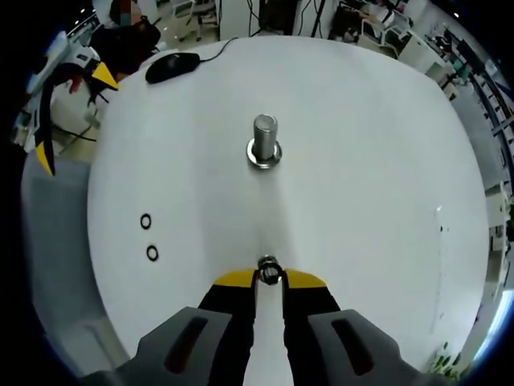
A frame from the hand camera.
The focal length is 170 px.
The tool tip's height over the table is 3.6 cm.
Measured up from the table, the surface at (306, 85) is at 0.0 cm.
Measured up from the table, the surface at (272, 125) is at 6.7 cm.
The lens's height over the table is 17.1 cm.
